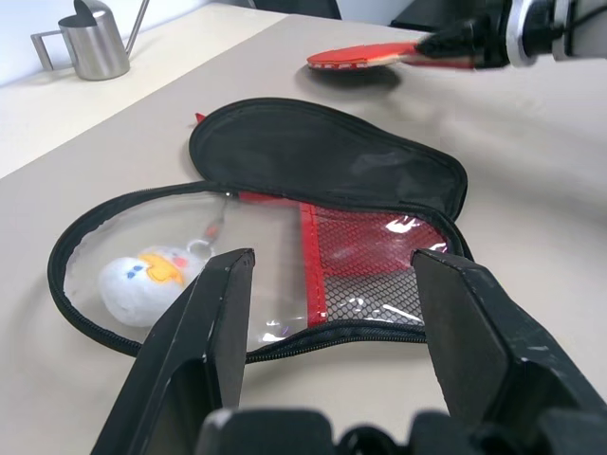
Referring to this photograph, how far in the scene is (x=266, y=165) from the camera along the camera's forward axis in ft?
1.183

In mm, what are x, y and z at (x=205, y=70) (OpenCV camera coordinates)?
(-144, -242, 562)

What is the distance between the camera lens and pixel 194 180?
14.12 inches

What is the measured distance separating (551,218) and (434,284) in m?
0.284

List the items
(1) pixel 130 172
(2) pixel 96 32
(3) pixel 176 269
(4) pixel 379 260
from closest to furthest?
(3) pixel 176 269 < (4) pixel 379 260 < (1) pixel 130 172 < (2) pixel 96 32

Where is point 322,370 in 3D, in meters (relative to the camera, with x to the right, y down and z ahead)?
(0.013, 0.082, 0.221)

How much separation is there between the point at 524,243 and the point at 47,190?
1.388 feet

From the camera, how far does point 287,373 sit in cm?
22.0

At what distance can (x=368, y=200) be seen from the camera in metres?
0.305

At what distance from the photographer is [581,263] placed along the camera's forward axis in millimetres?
275

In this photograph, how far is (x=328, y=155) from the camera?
14.75 inches

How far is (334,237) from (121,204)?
0.169 meters

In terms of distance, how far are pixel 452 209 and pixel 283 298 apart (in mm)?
164

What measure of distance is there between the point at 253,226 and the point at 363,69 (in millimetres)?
359

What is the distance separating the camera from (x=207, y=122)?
0.413 m

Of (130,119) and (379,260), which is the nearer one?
(379,260)

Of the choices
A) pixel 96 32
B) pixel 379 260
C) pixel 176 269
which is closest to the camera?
pixel 176 269

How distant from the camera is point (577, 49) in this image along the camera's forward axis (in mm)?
302

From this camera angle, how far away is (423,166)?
357mm

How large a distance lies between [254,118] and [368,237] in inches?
8.85

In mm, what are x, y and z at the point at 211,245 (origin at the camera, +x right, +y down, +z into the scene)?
(-70, 12, 295)

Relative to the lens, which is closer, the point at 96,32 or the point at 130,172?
the point at 130,172

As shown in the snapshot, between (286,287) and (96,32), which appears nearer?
(286,287)
